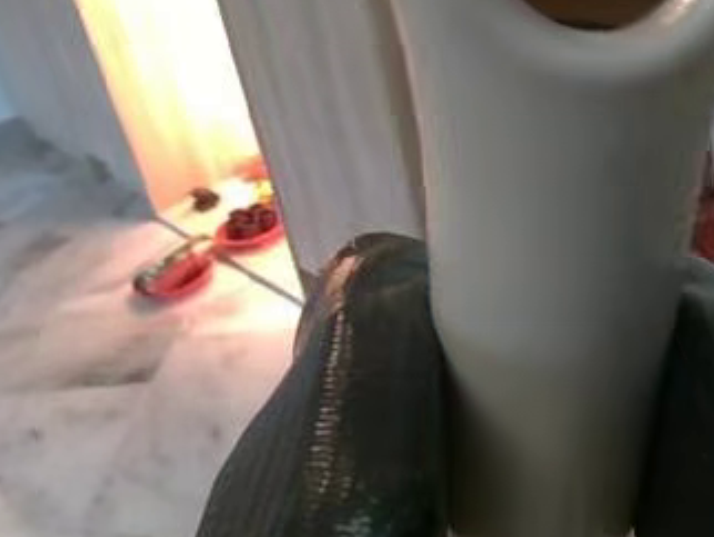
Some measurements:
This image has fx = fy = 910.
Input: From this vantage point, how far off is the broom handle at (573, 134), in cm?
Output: about 5.9 centimetres
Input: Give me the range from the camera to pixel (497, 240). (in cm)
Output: about 6.5 centimetres
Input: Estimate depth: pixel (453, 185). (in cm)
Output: about 6.5 centimetres
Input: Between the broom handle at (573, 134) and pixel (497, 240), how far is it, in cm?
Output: about 1.0 centimetres
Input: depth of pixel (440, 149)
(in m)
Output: about 0.065 metres
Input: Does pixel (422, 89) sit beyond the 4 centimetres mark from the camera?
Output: yes
